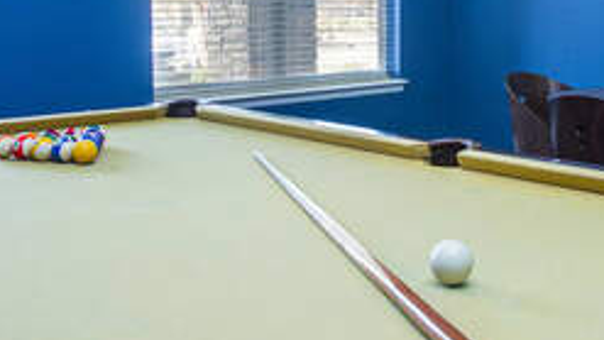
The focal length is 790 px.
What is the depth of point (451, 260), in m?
1.038
